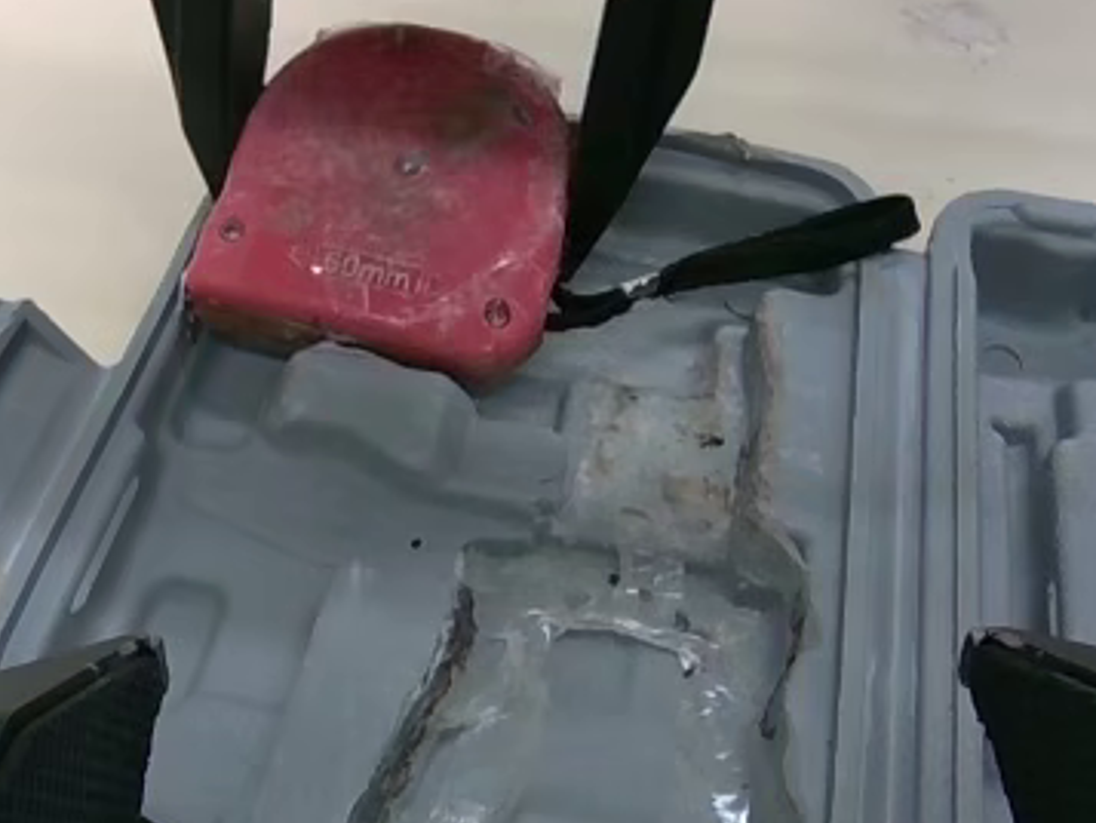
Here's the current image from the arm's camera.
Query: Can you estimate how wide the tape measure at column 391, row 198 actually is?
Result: approximately 2.2 in
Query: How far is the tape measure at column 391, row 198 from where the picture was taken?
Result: approximately 7.8 in
